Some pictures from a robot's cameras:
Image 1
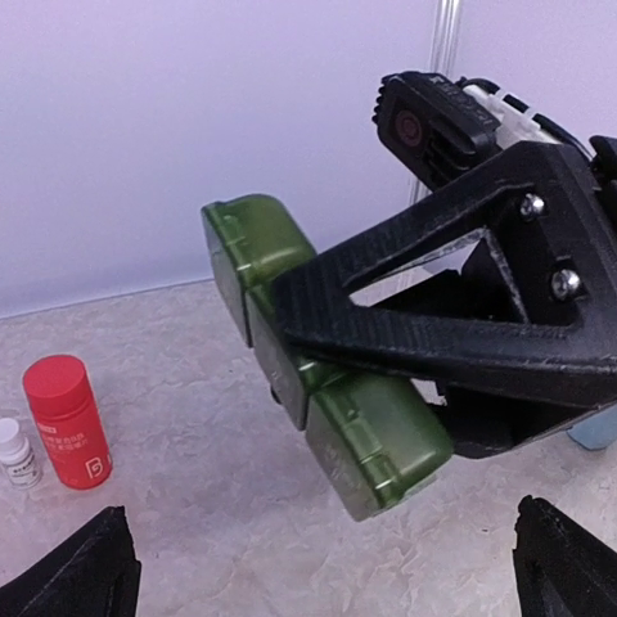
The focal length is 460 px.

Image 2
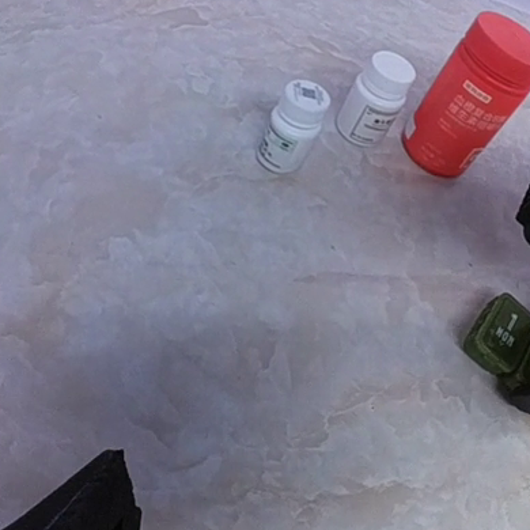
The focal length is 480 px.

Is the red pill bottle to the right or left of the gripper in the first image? left
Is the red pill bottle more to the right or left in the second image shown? right
